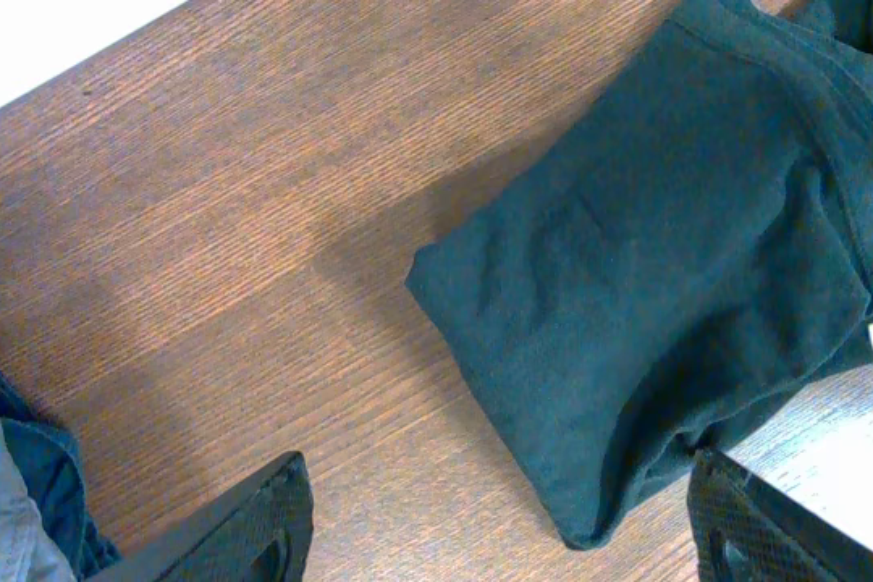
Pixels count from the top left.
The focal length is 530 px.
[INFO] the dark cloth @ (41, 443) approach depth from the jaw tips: 12.3 centimeters
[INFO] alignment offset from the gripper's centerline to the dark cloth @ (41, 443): 22.5 centimeters left and 10.6 centimeters down
